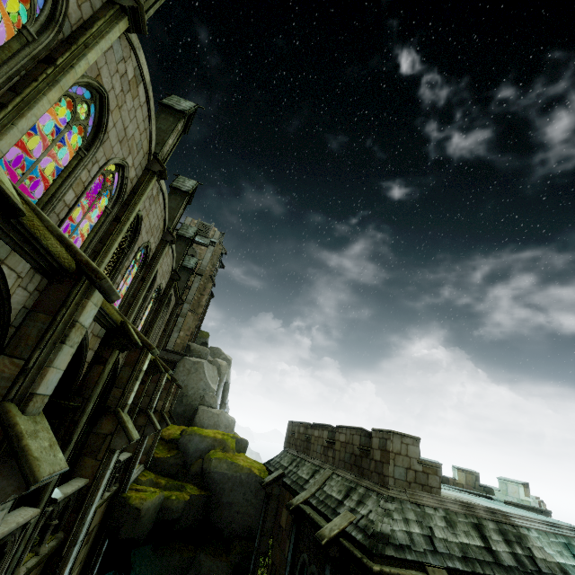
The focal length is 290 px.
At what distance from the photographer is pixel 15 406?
4.00 metres

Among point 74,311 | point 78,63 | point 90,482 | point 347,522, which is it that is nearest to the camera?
point 74,311

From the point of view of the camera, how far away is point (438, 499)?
1043 cm

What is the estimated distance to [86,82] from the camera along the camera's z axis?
7965 millimetres

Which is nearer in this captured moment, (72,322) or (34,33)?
(72,322)

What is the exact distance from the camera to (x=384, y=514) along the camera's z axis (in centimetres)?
926

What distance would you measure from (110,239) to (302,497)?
14088 mm

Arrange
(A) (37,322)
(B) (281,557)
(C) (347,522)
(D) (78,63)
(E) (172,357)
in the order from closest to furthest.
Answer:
1. (A) (37,322)
2. (D) (78,63)
3. (C) (347,522)
4. (B) (281,557)
5. (E) (172,357)

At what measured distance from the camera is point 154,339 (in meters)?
25.9

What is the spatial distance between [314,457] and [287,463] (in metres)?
3.18

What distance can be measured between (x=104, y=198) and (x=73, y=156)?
137 inches

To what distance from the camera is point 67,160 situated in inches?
338

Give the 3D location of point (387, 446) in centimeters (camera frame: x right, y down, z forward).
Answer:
(382, 605, 1096)

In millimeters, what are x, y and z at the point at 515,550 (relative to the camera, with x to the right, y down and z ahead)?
(7761, 8955, 9797)

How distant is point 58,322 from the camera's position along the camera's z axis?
450 cm

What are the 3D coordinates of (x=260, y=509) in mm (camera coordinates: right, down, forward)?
(-1682, 14115, 18250)

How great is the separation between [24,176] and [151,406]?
11.7 meters

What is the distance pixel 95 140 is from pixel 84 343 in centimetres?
670

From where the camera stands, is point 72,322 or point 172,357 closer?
point 72,322

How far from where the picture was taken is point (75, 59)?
6777mm

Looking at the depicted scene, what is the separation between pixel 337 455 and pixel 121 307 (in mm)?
13806

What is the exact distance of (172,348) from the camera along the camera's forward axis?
29.8m

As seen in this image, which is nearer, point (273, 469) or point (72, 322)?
point (72, 322)
